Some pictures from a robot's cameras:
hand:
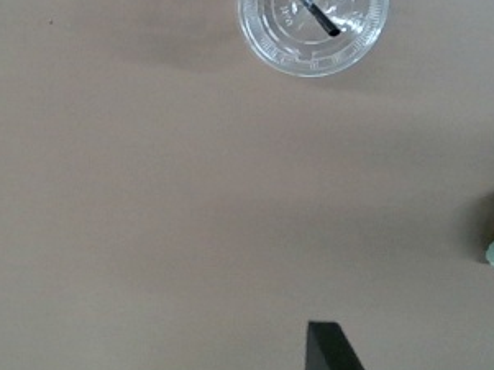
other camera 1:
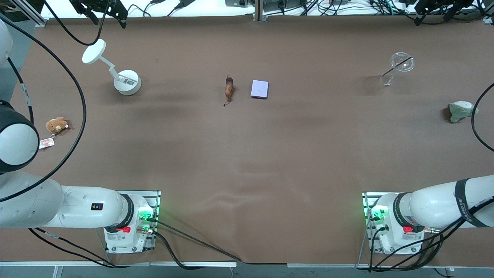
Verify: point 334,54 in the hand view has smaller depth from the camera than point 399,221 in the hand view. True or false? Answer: true
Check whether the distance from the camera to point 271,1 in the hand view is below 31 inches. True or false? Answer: true
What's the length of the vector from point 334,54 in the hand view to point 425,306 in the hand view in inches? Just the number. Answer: 13.6
